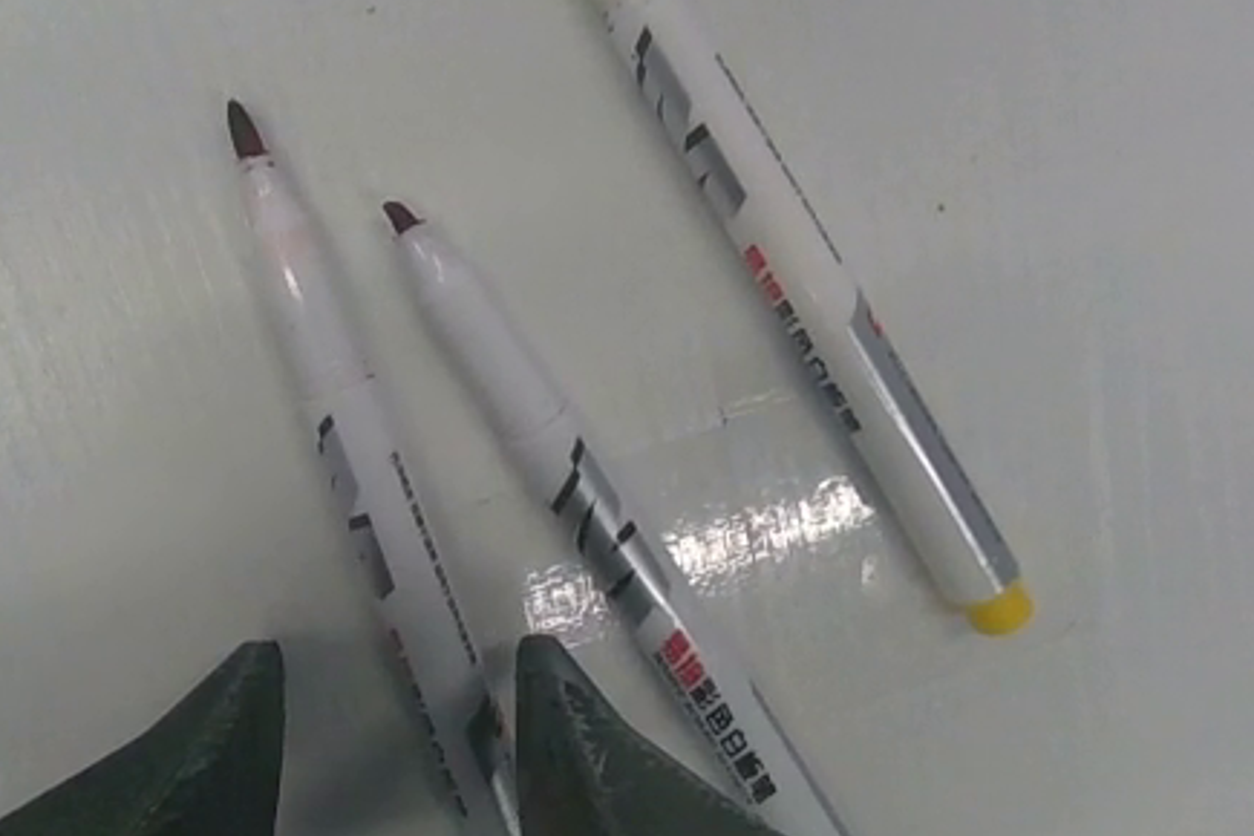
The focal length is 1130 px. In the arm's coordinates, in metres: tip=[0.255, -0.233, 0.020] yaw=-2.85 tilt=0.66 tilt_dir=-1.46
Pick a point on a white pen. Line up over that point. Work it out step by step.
White pen: at (687, 85)
Spot straight below the gripper: (397, 651)
Gap right in the image ~ 0.034 m
Gap up in the image ~ 0.073 m
Image right, in the arm's axes = (cos(yaw), sin(yaw)) = (cos(-2.85), sin(-2.85)) = (-0.958, -0.287)
Image up, in the arm's axes = (-sin(yaw), cos(yaw)) = (0.287, -0.958)
Move = gap right * image right + gap up * image up = 0.034 * (-0.958, -0.287) + 0.073 * (0.287, -0.958) = (-0.012, -0.080) m
Target = tip + move = (0.255, -0.233) + (-0.012, -0.080) = (0.243, -0.313) m
Distance to move = sqrt((-0.012)**2 + (-0.080)**2) = 0.081 m
Lined up before moving (within 0.02 m)? 0.081 >= 0.02, so no
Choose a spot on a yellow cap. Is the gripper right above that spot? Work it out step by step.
Yellow cap: at (1007, 612)
Spot straight below the gripper: (397, 651)
Gap right in the image ~ 0.085 m
Gap up in the image ~ 0.004 m
Image right, in the arm's axes = (cos(yaw), sin(yaw)) = (cos(-2.85), sin(-2.85)) = (-0.958, -0.287)
Image up, in the arm's axes = (-sin(yaw), cos(yaw)) = (0.287, -0.958)
Move = gap right * image right + gap up * image up = 0.085 * (-0.958, -0.287) + 0.004 * (0.287, -0.958) = (-0.080, -0.028) m
Target = tip + move = (0.255, -0.233) + (-0.080, -0.028) = (0.175, -0.261) m
Distance to move = sqrt((-0.080)**2 + (-0.028)**2) = 0.085 m
Lined up (within 0.02 m)? 0.085 >= 0.02, so no
